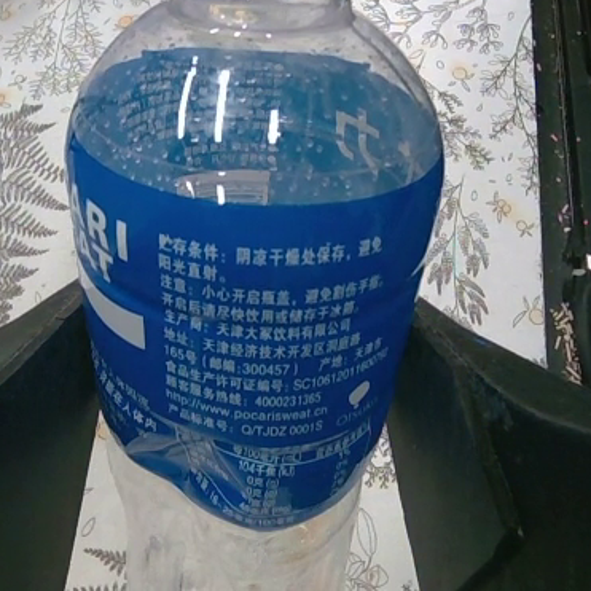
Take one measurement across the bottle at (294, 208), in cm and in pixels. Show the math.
Physical size: about 5.6 cm
Edge pixels: (70, 208), (437, 208)
Size in the image = 437 - 70 = 367 px
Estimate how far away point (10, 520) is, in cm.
8.7
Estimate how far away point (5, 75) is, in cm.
44.3
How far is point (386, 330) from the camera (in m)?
0.096
